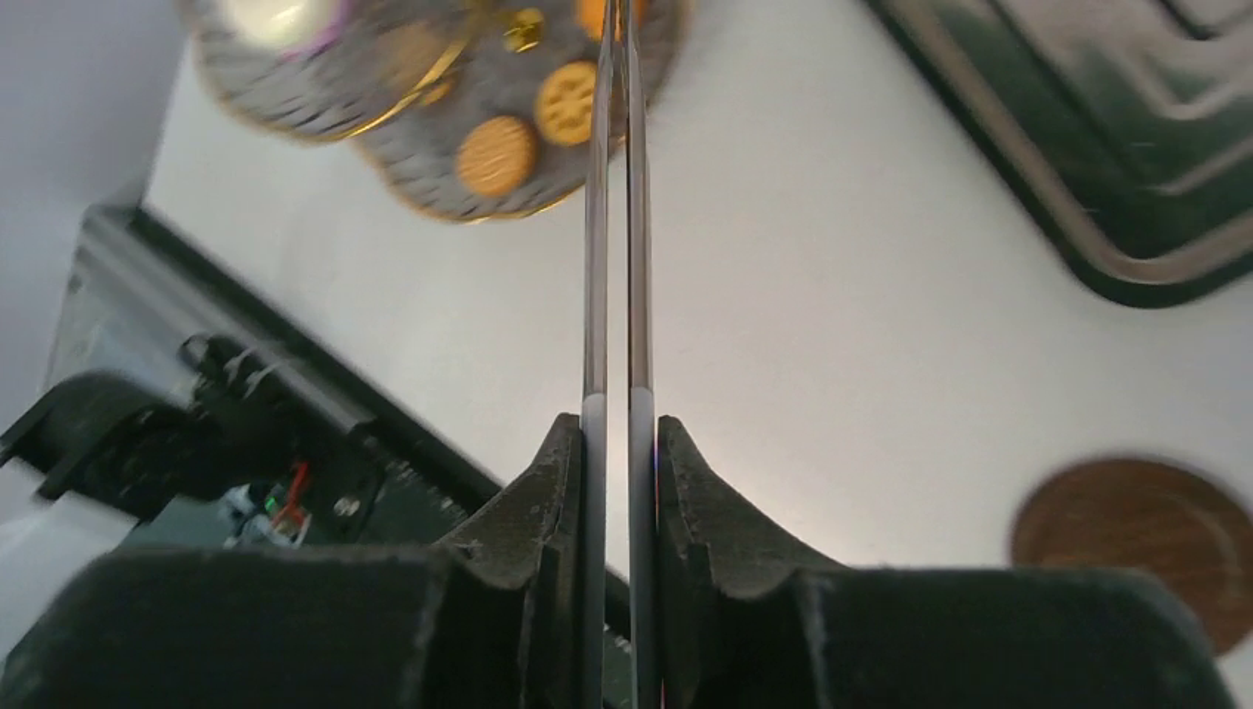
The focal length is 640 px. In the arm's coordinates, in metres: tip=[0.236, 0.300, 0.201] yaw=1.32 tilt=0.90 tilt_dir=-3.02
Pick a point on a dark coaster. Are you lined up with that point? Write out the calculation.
Dark coaster: pixel (1120, 513)
Going straight down, the gripper lands at: (785, 361)
Gap right in the picture ≈ 0.143 m
Gap up in the picture ≈ -0.059 m
Picture right, in the arm's axes = (cos(yaw), sin(yaw)) = (cos(1.32), sin(1.32)) = (0.248, 0.969)
Picture up, in the arm's axes = (-sin(yaw), cos(yaw)) = (-0.969, 0.248)
Move = gap right × picture right + gap up × picture up = 0.143 × (0.248, 0.969) + (-0.059) × (-0.969, 0.248) = (0.093, 0.124) m
Goal = tip + move = (0.236, 0.300) + (0.093, 0.124) = (0.329, 0.424) m
Distance to move = √(0.093² + 0.124²) = 0.155 m
Lined up (within 0.02 m)? 0.155 ≥ 0.02, so no
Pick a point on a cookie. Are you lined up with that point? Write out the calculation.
Cookie: pixel (498, 154)
Going straight down, the gripper lands at: (785, 361)
Gap right in the picture ≈ -0.163 m
Gap up in the picture ≈ 0.116 m
Picture right, in the arm's axes = (cos(yaw), sin(yaw)) = (cos(1.32), sin(1.32)) = (0.248, 0.969)
Picture up, in the arm's axes = (-sin(yaw), cos(yaw)) = (-0.969, 0.248)
Move = gap right × picture right + gap up × picture up = -0.163 × (0.248, 0.969) + 0.116 × (-0.969, 0.248) = (-0.153, -0.129) m
Goal = tip + move = (0.236, 0.300) + (-0.153, -0.129) = (0.083, 0.171) m
Distance to move = √((-0.153)² + (-0.129)²) = 0.200 m
Lined up (within 0.02 m)? 0.200 ≥ 0.02, so no
